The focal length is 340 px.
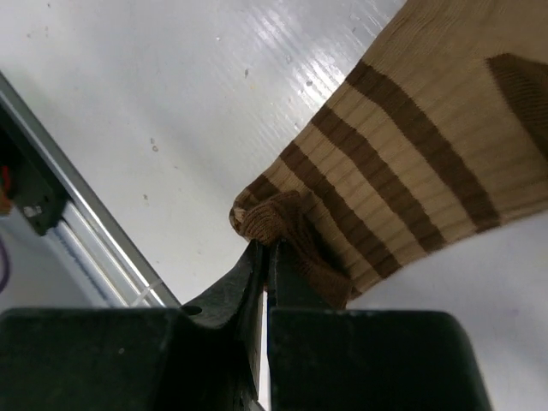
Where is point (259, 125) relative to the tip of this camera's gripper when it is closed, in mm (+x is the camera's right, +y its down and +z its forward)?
(-6, -58, 20)

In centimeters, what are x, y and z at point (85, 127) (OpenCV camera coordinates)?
(-14.1, -5.5, 24.1)

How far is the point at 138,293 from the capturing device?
0.897 ft

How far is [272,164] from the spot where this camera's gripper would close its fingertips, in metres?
0.04

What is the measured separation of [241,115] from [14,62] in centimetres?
21.5

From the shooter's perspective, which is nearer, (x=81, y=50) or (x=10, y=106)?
(x=81, y=50)

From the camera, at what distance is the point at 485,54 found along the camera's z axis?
0.355 ft

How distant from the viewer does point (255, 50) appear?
0.16m

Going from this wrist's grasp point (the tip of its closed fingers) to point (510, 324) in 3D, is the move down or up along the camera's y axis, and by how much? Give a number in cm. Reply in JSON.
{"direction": "down", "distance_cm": 3.2}

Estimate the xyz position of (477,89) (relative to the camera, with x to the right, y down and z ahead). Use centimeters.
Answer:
(6.6, -3.8, 11.2)

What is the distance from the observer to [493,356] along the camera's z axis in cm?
14.8

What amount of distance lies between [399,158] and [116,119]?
0.18 meters

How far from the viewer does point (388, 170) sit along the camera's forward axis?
13.4 cm

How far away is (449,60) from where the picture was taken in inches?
4.46

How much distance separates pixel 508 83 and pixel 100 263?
1.000 feet

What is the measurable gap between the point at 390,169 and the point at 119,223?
21.1 cm

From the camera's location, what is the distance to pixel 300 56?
0.15 m

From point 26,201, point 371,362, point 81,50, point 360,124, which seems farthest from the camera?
point 26,201

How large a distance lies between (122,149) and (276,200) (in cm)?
14.2

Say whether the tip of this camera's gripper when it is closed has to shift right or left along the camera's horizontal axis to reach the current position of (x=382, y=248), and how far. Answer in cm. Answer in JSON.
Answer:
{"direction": "right", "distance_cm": 4.9}

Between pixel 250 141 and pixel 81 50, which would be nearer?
pixel 250 141

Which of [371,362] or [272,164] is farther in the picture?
[272,164]

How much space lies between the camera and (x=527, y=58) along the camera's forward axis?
0.10m

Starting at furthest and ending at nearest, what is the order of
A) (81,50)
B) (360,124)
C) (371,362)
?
(81,50) > (360,124) > (371,362)

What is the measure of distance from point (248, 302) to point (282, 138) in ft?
0.34

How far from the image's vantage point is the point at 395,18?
0.12 metres

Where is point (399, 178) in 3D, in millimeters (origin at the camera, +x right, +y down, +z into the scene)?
(47, -10, 132)
